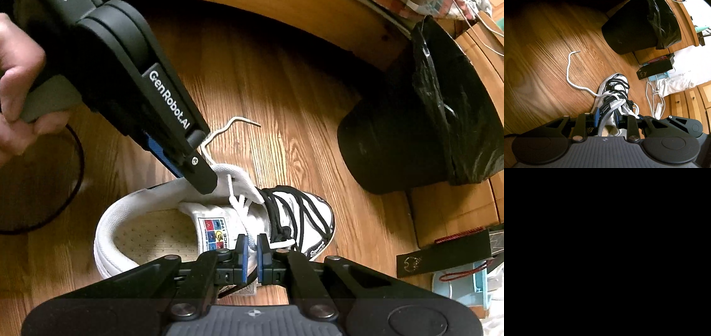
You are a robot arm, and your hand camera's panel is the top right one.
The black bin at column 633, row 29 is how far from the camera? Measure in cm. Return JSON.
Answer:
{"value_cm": 31.4}
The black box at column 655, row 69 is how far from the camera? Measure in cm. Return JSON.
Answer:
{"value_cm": 49.9}
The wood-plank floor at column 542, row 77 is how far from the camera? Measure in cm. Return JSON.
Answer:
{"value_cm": 17.7}
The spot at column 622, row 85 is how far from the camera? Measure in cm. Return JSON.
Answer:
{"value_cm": 26.8}
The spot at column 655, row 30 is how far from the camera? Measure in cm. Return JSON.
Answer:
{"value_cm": 25.9}
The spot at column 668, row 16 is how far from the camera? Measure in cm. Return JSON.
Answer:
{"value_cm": 19.9}
